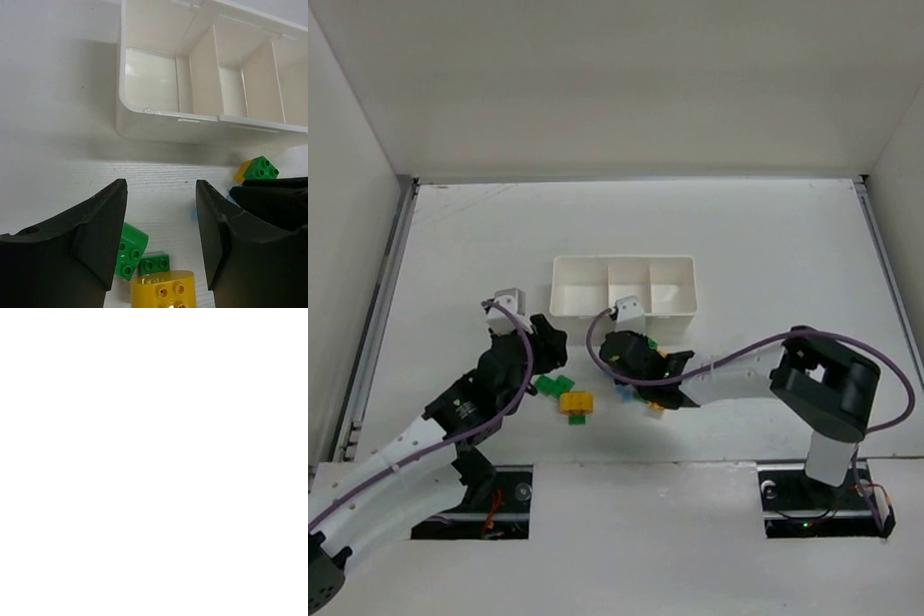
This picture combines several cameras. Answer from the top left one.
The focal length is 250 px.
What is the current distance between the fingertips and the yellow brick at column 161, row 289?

11.9 cm in a straight line.

